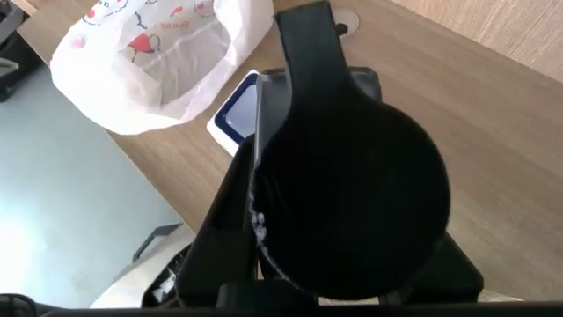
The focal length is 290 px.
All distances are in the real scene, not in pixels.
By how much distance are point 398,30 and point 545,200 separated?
0.292 m

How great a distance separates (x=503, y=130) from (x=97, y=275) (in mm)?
1346

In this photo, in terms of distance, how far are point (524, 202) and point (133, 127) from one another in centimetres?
50.8

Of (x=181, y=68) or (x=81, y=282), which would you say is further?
(x=81, y=282)

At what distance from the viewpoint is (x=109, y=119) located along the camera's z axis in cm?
39.4

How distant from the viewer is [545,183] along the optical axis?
1.076 feet

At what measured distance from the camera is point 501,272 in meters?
0.305

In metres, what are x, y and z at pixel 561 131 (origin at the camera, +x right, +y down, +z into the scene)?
(0.340, -0.030, 0.344)

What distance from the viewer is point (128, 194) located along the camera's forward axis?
1.216 metres

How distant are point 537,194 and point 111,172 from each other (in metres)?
1.407

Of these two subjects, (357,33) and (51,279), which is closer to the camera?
(357,33)

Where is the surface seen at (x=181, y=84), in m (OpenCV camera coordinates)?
(-0.162, -0.117, 0.470)

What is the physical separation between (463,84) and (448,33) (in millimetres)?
86

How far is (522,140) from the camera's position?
34.9 centimetres

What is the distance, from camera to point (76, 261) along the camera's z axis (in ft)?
3.758

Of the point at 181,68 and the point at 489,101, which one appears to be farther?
the point at 181,68

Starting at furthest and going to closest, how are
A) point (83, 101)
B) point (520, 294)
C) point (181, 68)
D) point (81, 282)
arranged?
1. point (81, 282)
2. point (181, 68)
3. point (83, 101)
4. point (520, 294)

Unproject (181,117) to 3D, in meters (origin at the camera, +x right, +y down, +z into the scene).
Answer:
(-0.140, -0.055, 0.407)

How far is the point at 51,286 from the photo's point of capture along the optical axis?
1124 mm

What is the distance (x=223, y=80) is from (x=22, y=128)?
1568 mm

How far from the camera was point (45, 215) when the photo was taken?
1.240 metres

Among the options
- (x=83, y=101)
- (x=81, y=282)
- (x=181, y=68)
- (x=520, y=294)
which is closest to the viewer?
(x=520, y=294)

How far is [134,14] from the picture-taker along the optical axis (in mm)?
440
